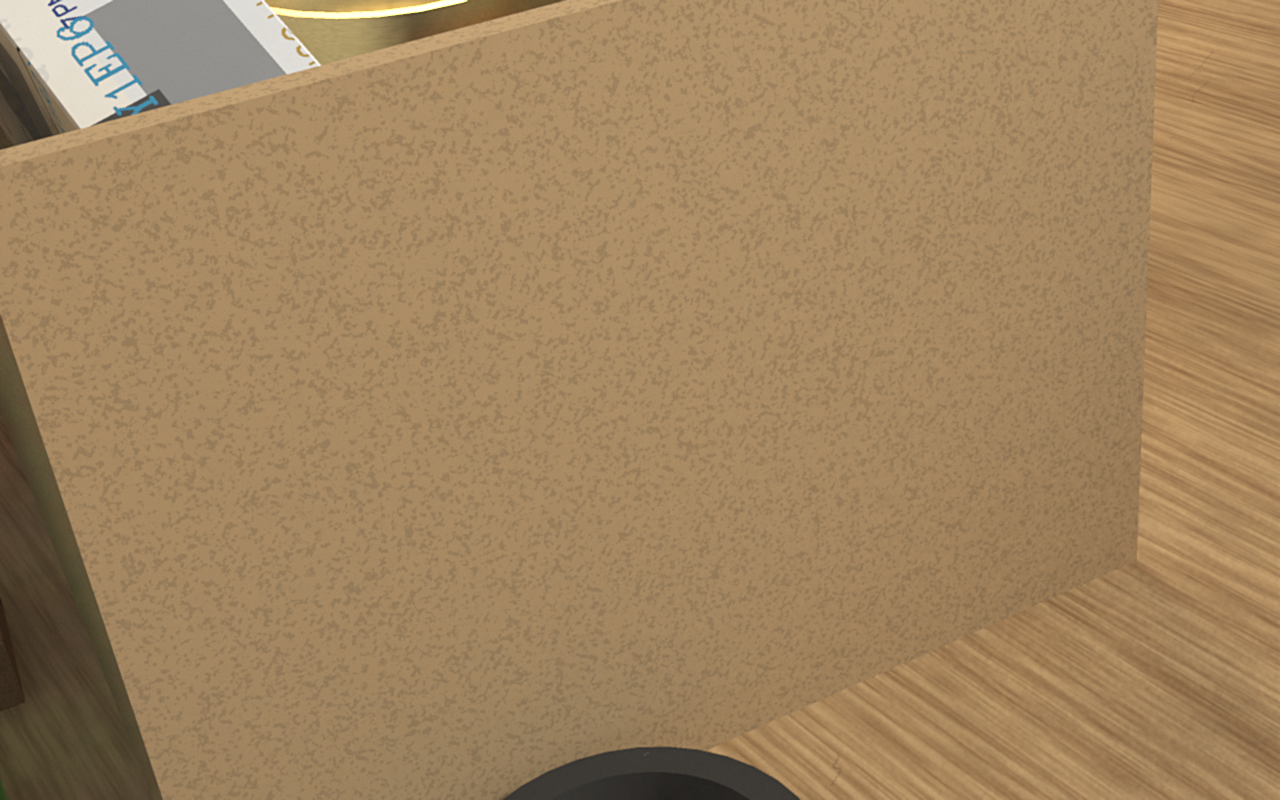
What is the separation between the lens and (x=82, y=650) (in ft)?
1.89

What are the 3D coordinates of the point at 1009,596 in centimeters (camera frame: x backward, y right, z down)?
(-53.2, 11.2, 6.0)

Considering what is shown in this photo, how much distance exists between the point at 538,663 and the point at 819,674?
94 mm

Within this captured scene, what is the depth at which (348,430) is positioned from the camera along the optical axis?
40.3 cm

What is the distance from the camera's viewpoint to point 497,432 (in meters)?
0.42

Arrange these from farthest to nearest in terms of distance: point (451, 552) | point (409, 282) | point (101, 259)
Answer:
point (451, 552) → point (409, 282) → point (101, 259)

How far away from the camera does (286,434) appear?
396 mm

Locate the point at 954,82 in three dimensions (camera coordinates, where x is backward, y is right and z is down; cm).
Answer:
(-44.2, 7.9, -8.0)

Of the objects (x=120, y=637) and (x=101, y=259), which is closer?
(x=101, y=259)

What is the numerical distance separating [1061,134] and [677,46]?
12.2 cm

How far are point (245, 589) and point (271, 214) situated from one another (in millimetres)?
92

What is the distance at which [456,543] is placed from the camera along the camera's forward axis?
430mm

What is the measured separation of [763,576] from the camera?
482 mm

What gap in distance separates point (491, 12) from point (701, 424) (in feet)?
0.55

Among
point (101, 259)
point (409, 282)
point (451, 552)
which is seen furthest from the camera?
point (451, 552)

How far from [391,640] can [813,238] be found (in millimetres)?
146

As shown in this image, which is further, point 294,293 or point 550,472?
point 550,472

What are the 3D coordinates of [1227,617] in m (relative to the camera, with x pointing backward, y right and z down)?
(-0.524, 0.176, 0.065)

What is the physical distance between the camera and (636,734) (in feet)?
1.59

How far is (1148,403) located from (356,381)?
0.34 metres

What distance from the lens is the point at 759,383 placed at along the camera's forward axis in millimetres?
453

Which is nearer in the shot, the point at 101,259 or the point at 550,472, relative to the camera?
the point at 101,259

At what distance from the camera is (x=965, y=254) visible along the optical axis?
467 millimetres
